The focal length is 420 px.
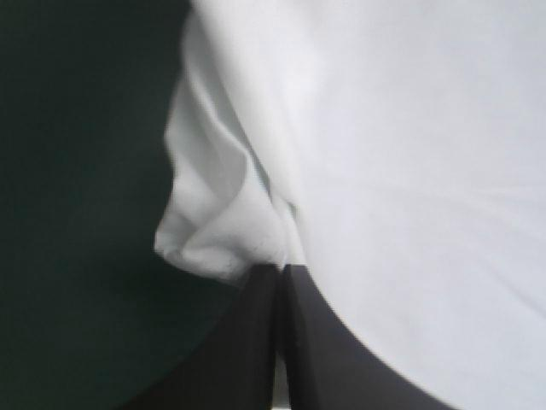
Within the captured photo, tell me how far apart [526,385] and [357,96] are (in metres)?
0.176

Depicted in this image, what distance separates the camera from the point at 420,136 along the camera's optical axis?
0.209 metres

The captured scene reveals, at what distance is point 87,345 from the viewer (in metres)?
0.182

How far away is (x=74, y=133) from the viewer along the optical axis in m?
0.178

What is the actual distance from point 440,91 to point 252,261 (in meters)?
0.143

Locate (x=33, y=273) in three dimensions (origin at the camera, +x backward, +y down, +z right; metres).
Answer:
(-0.177, 0.037, -0.099)

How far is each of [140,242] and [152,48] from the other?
0.084 m

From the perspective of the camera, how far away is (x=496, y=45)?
216mm

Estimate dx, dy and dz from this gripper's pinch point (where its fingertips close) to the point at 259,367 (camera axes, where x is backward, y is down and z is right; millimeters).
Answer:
(49, 0, -3)

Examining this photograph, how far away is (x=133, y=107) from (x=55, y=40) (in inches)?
1.59

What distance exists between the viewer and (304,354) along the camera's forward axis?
0.249 feet

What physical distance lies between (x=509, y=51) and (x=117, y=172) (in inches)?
7.92

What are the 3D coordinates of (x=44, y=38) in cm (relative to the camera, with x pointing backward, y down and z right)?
(-17.5, -6.0, -9.3)

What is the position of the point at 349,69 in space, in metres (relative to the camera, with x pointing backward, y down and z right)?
(-0.195, -0.053, 0.036)

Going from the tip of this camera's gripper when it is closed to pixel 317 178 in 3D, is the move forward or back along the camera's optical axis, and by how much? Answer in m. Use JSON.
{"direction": "forward", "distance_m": 0.067}

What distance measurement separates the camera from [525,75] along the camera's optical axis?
0.218 meters

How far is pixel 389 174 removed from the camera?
20.6 cm

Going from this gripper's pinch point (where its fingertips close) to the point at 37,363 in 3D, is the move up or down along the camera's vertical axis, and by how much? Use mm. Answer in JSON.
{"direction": "down", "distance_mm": 43}

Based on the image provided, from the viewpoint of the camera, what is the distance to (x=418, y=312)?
20.9 cm

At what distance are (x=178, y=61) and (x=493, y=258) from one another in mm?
183

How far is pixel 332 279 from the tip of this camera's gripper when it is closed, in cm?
7.7

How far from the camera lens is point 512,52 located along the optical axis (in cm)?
21.7
